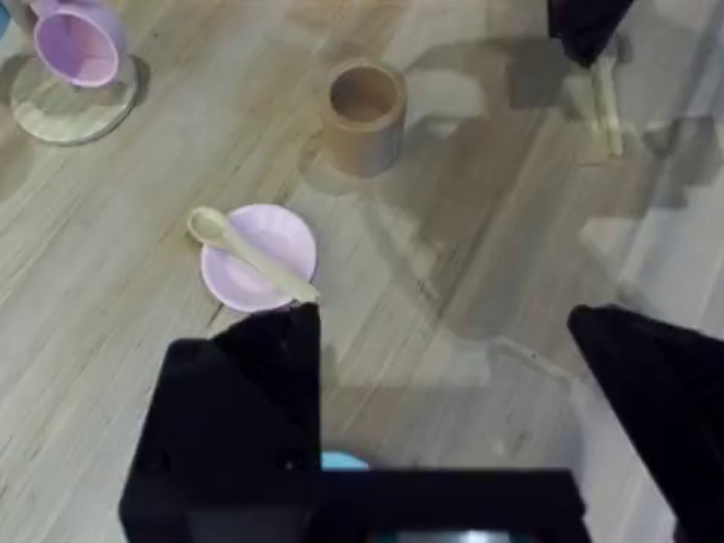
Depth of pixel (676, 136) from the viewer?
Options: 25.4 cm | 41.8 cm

41.8 cm

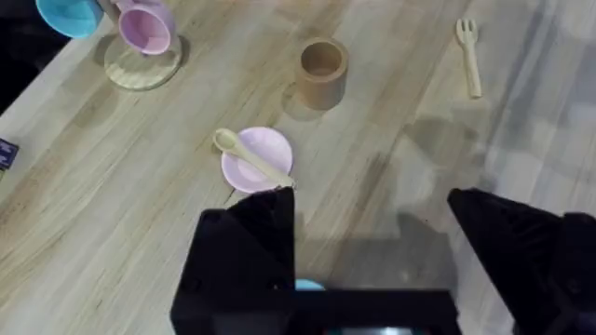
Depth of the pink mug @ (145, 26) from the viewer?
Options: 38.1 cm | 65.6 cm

38.1 cm

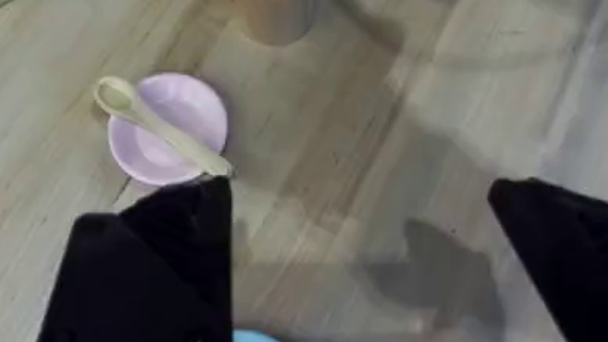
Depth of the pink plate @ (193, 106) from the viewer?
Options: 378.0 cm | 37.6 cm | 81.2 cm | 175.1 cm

37.6 cm

